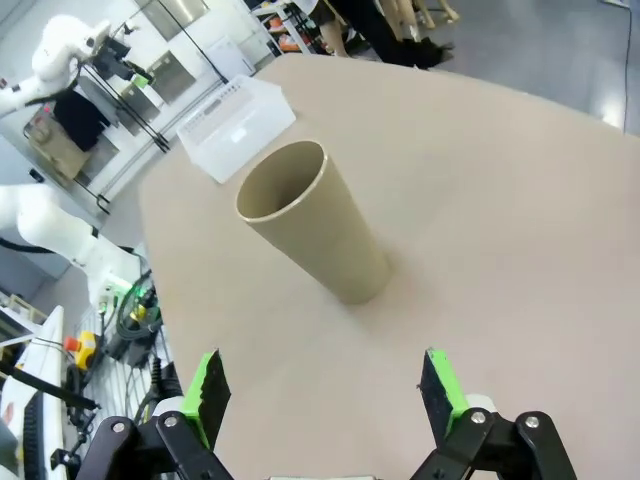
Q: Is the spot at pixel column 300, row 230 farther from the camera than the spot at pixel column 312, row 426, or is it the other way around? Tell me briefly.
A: The spot at pixel column 312, row 426 is further.
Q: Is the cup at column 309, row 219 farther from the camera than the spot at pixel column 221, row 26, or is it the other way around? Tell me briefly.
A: The spot at pixel column 221, row 26 is further.
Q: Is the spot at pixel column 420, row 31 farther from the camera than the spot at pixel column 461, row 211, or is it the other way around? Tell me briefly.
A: The spot at pixel column 420, row 31 is further.
